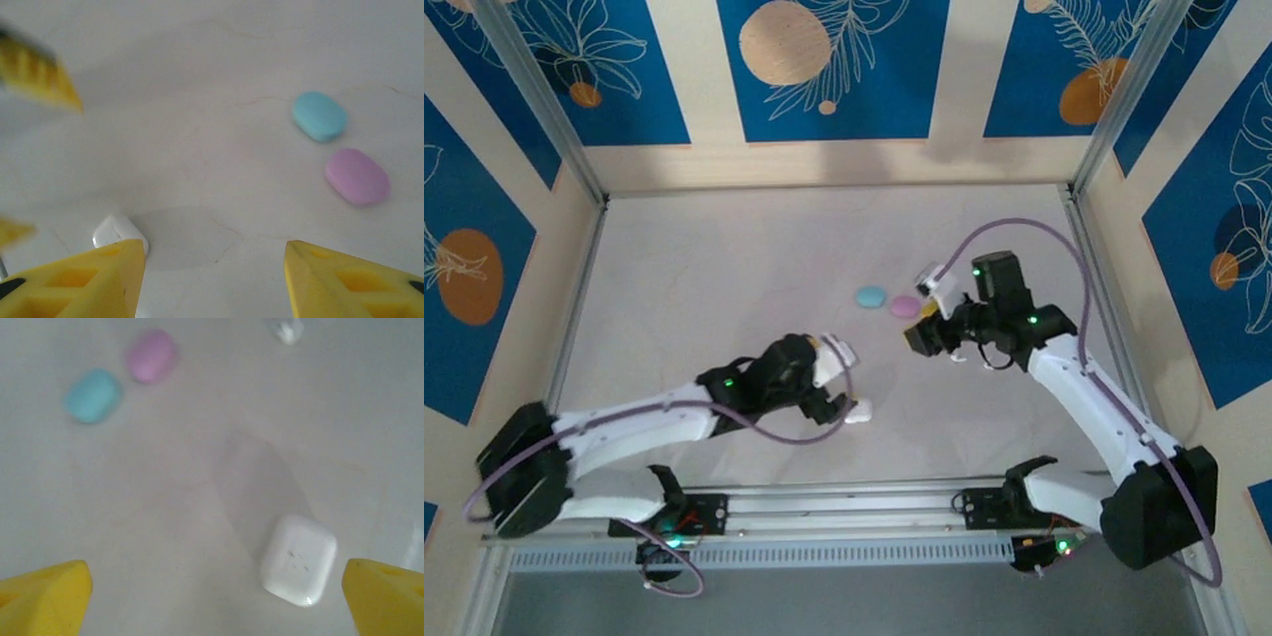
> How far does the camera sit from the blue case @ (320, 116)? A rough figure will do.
0.27 m
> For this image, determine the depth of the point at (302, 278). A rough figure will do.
0.08 m
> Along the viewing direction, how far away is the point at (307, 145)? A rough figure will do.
0.29 m
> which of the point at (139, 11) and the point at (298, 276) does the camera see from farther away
the point at (139, 11)
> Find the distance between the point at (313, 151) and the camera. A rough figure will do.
0.29 m
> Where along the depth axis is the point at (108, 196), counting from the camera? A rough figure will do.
0.31 m
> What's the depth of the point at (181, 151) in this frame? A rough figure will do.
0.31 m
